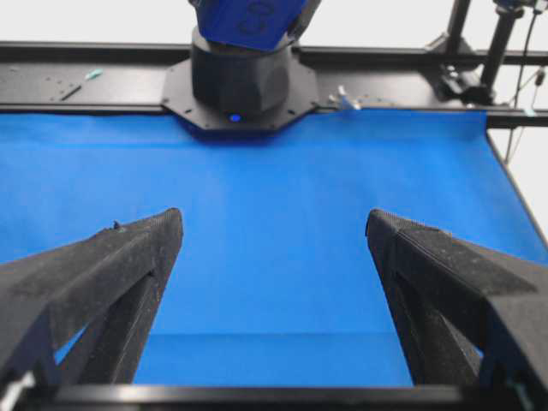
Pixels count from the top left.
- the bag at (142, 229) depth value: no bag in this image
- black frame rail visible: Y
